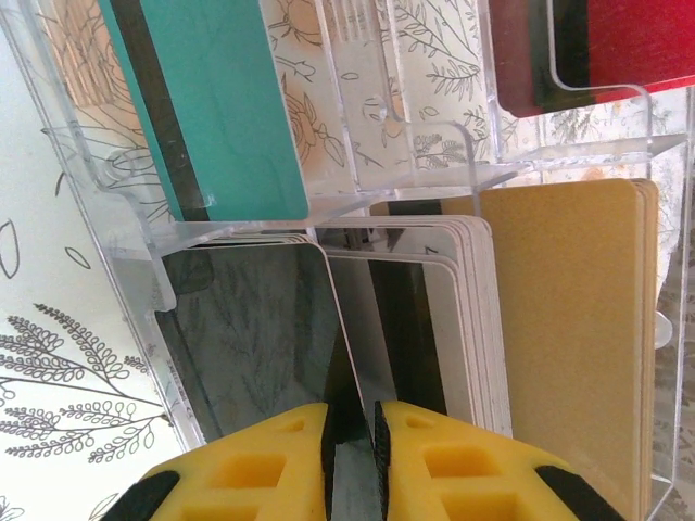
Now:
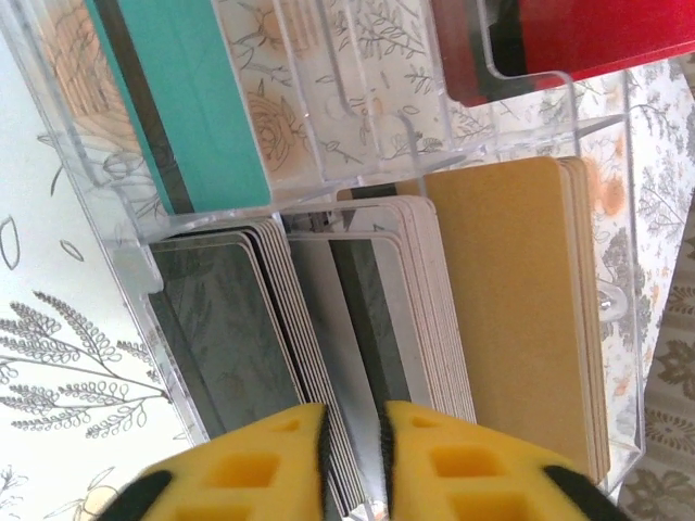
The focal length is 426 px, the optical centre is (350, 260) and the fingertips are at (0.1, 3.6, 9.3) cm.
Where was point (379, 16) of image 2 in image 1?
[404, 11]
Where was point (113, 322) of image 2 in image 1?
[121, 336]
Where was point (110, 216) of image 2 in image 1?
[113, 222]
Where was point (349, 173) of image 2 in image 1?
[385, 183]
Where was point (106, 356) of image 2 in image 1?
[113, 373]
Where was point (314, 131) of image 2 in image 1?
[349, 135]
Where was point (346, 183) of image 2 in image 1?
[383, 196]
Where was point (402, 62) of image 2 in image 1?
[423, 60]
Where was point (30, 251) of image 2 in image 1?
[31, 258]
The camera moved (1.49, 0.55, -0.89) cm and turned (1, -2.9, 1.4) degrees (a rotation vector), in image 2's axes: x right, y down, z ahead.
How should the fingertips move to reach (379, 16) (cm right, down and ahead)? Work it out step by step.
Match in image 1: (404, 11)
Lens distortion: small
Without the rotation = (404, 11) rotated by (-1, 2.9, -1.4) degrees = (419, 18)
Disparity in x = 419 - 379 = 40 px
Pixels from centre = 419 - 350 = 69 px
Depth = (focal length × move right - pixels from centre × move ahead) / disparity = (426 × 1.49 - 69 × (-0.89)) / 40 = (634.74 - (-61.41)) / 40 = 696.15 / 40 = 17.4 cm
Right of the camera = (x - centre x) × depth / focal length = (379 - 350) × 17.4 / 426 = 1.2 cm
Down from the camera = (y - centre y) × depth / focal length = (16 - 260) × 17.4 / 426 = -10.0 cm
Offset = (right, down, depth) - fingertips = (1.2, -10.0, 17.4) - (0.1, 3.6, 9.3) = (1.1, -13.6, 8.1) cm
Would closing now pinch that exact spot? no
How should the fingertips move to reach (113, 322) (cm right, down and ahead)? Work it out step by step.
Match in image 1: (121, 336)
Lens distortion: small
Without the rotation = (121, 336) rotated by (-1, 2.9, -1.4) degrees = (149, 347)
Disparity in x = 149 - 113 = 36 px
Pixels from centre = 149 - 350 = -201 px
Depth = (focal length × move right - pixels from centre × move ahead) / disparity = (426 × 1.49 - (-201) × (-0.89)) / 36 = (634.74 - 178.89) / 36 = 455.85 / 36 = 12.7 cm
Right of the camera = (x - centre x) × depth / focal length = (113 - 350) × 12.7 / 426 = -7.1 cm
Down from the camera = (y - centre y) × depth / focal length = (322 - 260) × 12.7 / 426 = 1.8 cm
Offset = (right, down, depth) - fingertips = (-7.1, 1.8, 12.7) - (0.1, 3.6, 9.3) = (-7.2, -1.8, 3.4) cm
Would closing now pinch that exact spot? no
